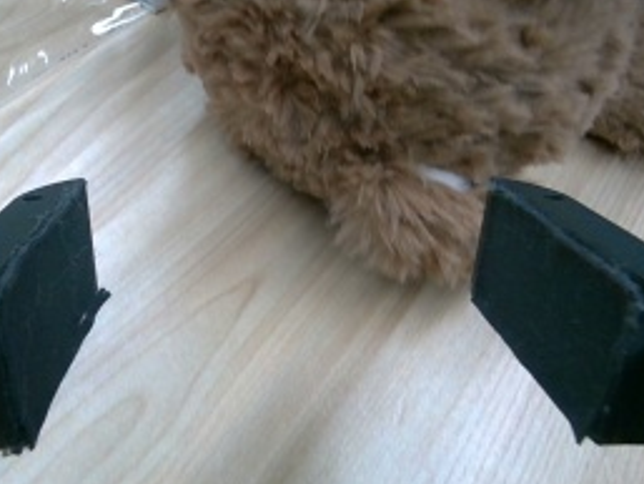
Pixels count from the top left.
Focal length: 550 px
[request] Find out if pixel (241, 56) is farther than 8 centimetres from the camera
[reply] Yes
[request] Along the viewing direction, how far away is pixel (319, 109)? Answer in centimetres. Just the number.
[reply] 16.4
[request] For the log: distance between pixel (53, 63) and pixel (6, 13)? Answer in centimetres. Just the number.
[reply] 4.0
